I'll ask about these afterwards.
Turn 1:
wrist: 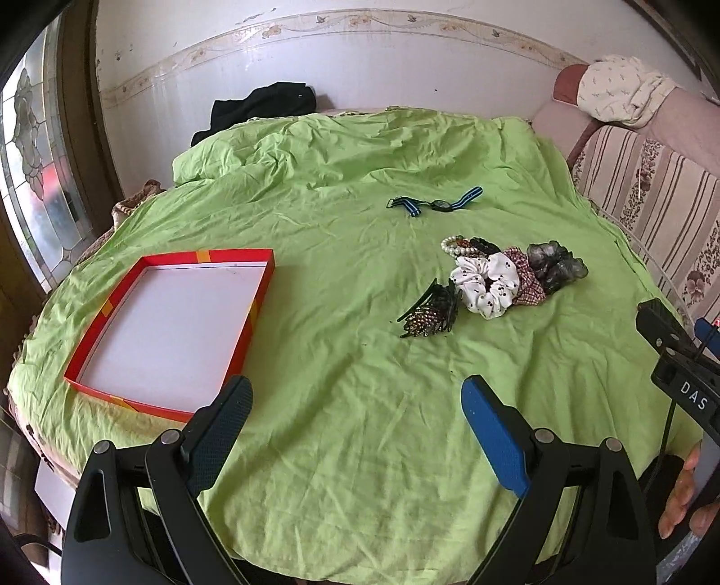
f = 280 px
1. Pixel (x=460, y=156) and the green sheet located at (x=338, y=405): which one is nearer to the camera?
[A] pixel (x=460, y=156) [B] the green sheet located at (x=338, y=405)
B
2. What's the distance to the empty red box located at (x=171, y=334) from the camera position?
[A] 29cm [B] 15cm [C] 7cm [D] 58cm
A
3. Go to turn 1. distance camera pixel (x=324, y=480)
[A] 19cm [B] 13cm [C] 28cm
A
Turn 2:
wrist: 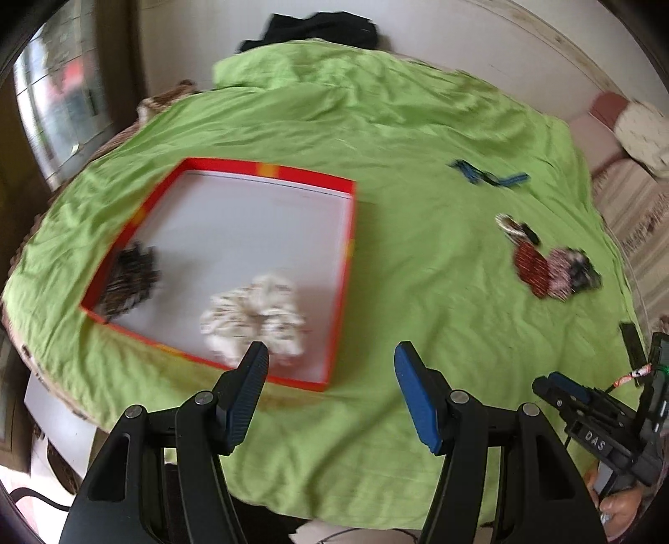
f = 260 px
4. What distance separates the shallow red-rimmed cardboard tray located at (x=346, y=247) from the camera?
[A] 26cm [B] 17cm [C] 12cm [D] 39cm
A
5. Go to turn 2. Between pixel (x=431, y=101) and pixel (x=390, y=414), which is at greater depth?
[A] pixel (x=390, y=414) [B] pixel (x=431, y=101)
B
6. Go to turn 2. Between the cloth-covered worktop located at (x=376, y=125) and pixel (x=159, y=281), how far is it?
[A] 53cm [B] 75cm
A
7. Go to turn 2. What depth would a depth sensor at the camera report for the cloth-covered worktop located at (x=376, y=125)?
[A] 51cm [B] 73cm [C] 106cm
A
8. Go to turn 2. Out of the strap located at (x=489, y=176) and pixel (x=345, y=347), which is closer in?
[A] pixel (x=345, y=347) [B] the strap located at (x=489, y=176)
A
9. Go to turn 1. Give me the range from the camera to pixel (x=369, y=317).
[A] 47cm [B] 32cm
B
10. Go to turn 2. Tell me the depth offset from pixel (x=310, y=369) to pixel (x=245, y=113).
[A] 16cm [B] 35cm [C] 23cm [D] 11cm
C
